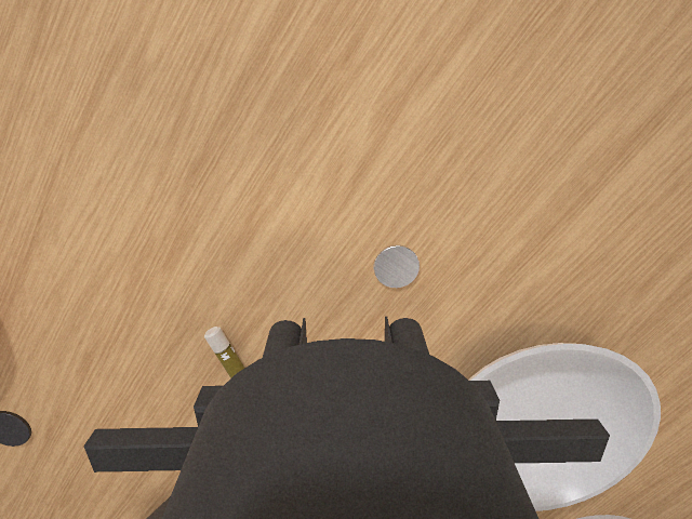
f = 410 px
Can you tell how far the spot at pixel (363, 125) is from the camera? Answer in a sentence.
=> The spot at pixel (363, 125) sits 161 millimetres from the camera.
Give the depth of the coin at (396, 266) relative to the camera. Answer in a sentence.
=> Measured from the camera, the coin at (396, 266) is 182 millimetres away.
Estimate the distance from the camera to the spot at pixel (38, 209). Answer in a sentence.
=> The range from the camera to the spot at pixel (38, 209) is 174 millimetres.
Guess how far the bowl at (576, 397) is from the lens. Answer in a sentence.
=> Along the camera's viewing axis, the bowl at (576, 397) is 208 millimetres out.
Relative to the camera, is the spot at pixel (676, 157) nearer than the spot at pixel (689, 442)? Return a boolean.
=> True
Range to the spot at pixel (100, 364)? Answer in a sentence.
=> Looking through the camera, the spot at pixel (100, 364) is about 205 millimetres away.
The spot at pixel (154, 304) is how far from the camera? Answer in a sentence.
=> The spot at pixel (154, 304) appears at a camera distance of 192 millimetres.
Does the gap between the lens and the spot at pixel (358, 235) exceed 80 millimetres? Return a boolean.
=> True
